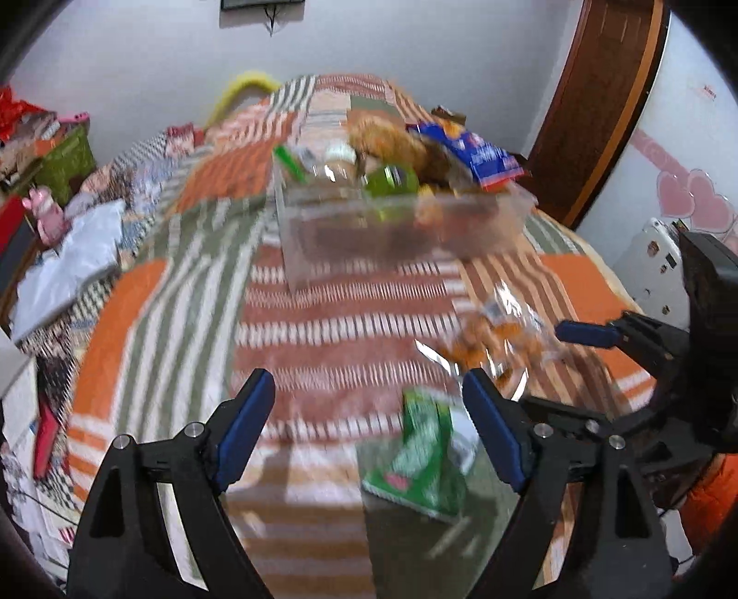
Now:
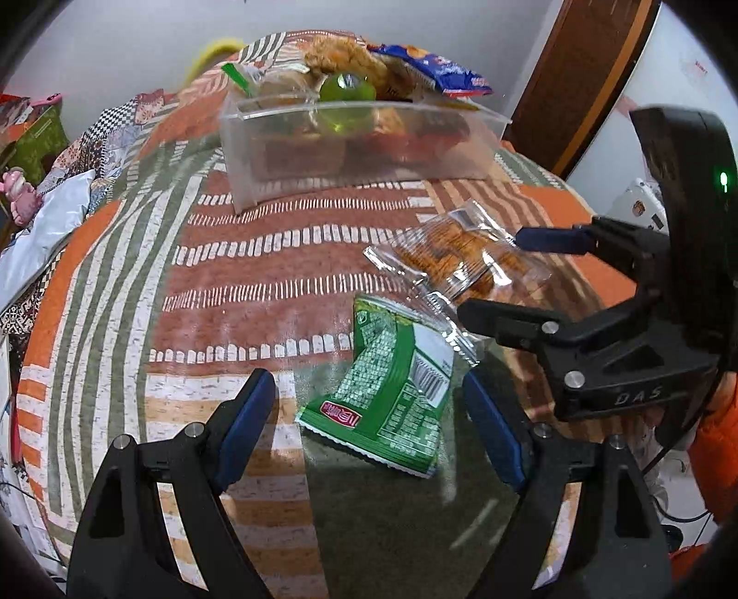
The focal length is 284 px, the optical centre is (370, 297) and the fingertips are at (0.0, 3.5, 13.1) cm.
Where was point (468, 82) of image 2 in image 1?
[501, 167]
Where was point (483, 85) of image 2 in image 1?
[514, 167]
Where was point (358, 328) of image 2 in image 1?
[408, 413]
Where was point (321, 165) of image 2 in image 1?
[366, 249]
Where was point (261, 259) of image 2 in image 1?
[321, 347]
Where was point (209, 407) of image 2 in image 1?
[283, 472]
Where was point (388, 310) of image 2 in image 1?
[431, 400]
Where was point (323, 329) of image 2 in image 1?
[378, 410]
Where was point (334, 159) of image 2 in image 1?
[378, 244]
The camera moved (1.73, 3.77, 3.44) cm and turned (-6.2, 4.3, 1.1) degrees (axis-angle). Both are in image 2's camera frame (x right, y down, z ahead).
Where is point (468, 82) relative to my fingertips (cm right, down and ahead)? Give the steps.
Same point in image 1: (501, 167)
Lens distortion: too large to triangulate
Depth by eye ≈ 18.6 cm
Right of the camera ≈ 8.7 cm
Down from the camera ≈ -19.0 cm
From the fingertips = (right, down, depth) − fingertips = (8.7, -19.0, 18.6) − (0.0, 3.5, 13.1) = (8.7, -22.5, 5.5) cm
If I closed now, would that point be between the fingertips? no
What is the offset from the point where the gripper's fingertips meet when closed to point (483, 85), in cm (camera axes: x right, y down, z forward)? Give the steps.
Same point in image 1: (514, 167)
Lens distortion: too large to triangulate
Depth by eye ≈ 19.6 cm
Right of the camera ≈ 10.7 cm
Down from the camera ≈ -20.0 cm
From the fingertips = (right, down, depth) − fingertips = (10.7, -20.0, 19.6) − (0.0, 3.5, 13.1) = (10.7, -23.5, 6.5) cm
If I closed now, would that point be between the fingertips? no
